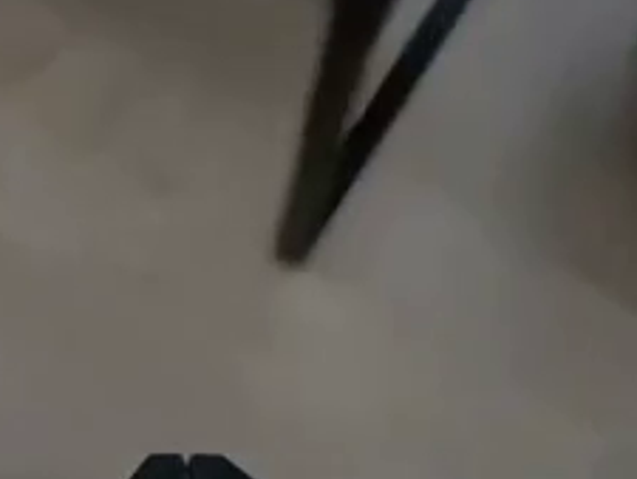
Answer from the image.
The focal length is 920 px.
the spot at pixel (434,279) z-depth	32.9 cm.
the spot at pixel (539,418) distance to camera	31.7 cm.
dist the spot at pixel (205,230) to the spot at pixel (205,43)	7.4 cm.
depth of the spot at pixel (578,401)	32.1 cm.
